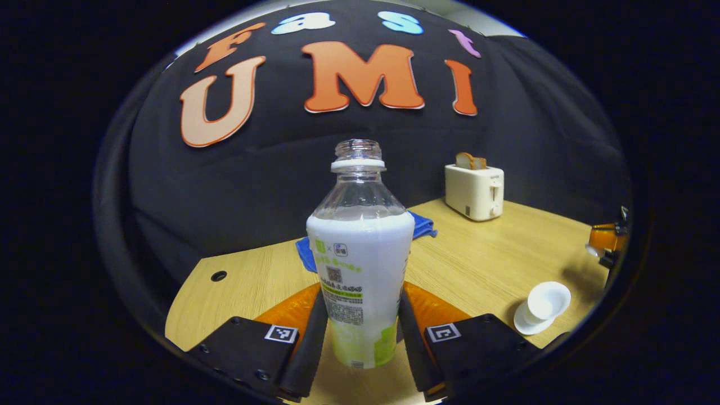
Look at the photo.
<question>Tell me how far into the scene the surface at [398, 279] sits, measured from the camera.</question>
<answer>Looks like 94 millimeters.</answer>
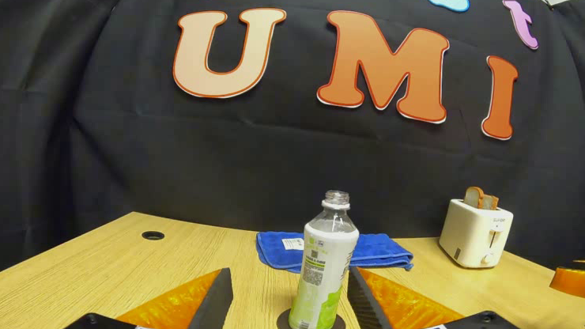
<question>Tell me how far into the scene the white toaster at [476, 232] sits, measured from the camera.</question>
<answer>Looks like 204 millimeters.</answer>
